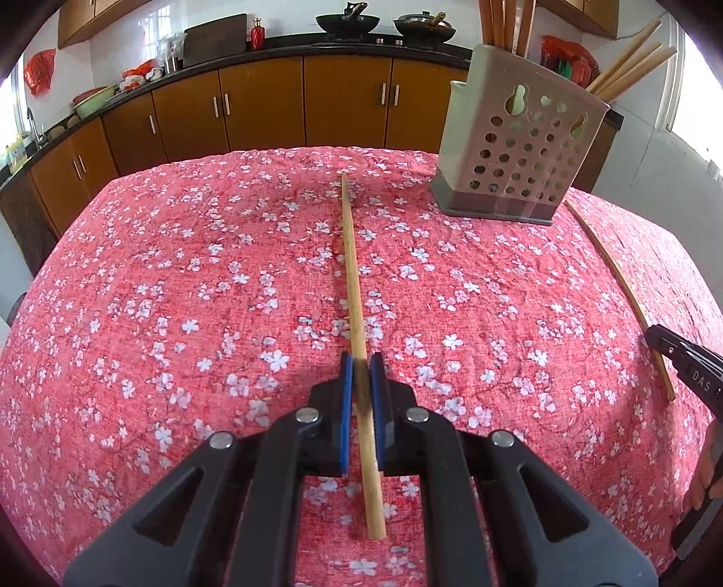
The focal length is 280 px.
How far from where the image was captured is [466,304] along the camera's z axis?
156 mm

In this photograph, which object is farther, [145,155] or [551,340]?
[145,155]

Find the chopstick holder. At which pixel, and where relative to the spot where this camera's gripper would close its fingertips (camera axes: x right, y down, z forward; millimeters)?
[519, 149], offset (121, -145, 34)

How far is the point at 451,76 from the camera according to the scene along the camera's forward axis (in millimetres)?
900

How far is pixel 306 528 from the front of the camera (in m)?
0.079

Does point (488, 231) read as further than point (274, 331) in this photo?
Yes

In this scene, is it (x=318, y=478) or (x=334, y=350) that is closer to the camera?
(x=318, y=478)

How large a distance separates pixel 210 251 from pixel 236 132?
1219mm

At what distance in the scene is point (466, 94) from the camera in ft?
0.479

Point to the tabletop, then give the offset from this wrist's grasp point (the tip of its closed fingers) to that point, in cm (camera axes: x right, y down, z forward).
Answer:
[180,270], offset (-12.3, -5.1, 3.1)

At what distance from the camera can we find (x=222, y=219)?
0.640 ft

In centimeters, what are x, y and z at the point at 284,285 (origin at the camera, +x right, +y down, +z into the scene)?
(-4.4, -0.5, 15.7)

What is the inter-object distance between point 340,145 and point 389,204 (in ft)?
3.763

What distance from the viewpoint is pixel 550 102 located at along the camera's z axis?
12.6 cm

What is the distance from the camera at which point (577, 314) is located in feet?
0.507

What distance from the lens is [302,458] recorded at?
0.063 metres

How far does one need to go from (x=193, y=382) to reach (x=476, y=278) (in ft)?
0.576

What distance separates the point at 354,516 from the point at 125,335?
161 millimetres

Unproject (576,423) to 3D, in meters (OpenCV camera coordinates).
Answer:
(0.120, 0.071, 0.107)
